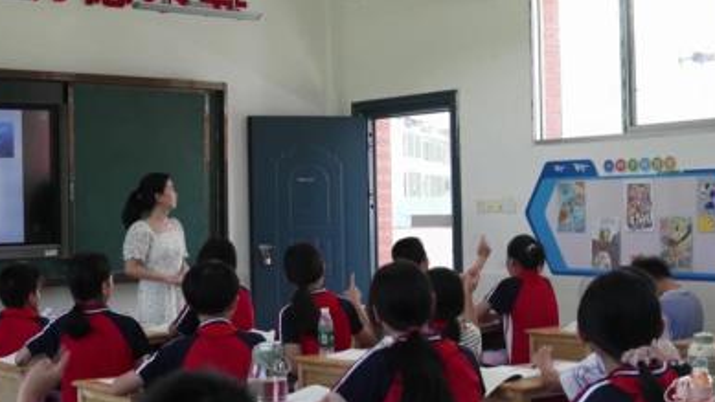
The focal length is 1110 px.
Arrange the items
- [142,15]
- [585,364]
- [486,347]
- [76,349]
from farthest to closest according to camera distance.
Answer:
[142,15] > [486,347] > [76,349] > [585,364]

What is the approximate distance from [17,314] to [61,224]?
173cm

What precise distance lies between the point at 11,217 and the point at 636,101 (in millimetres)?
3462

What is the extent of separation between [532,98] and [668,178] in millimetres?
1010

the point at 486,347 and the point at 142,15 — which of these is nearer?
the point at 486,347

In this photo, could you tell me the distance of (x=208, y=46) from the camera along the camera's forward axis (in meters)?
6.95

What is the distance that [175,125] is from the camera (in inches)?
262

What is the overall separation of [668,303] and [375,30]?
10.9 feet

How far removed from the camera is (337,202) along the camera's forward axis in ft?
23.9

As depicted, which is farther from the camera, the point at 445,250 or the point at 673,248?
the point at 445,250

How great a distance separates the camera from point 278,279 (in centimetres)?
709

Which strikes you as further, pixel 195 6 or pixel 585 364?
pixel 195 6

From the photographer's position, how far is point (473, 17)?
22.0ft

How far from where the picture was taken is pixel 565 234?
20.4 ft

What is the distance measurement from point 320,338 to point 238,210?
2.96 meters

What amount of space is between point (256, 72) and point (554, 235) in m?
2.25

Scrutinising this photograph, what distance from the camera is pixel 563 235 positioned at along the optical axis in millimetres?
6218

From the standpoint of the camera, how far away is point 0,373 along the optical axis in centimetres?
415

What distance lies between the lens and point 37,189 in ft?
20.1

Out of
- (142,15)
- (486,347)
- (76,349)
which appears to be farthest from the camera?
(142,15)

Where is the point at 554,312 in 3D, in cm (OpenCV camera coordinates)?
(90, 51, 508)

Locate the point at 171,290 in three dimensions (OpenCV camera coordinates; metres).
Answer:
(-0.91, 0.44, 5.40)

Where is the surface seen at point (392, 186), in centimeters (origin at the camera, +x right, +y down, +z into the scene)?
(24, -10, 756)
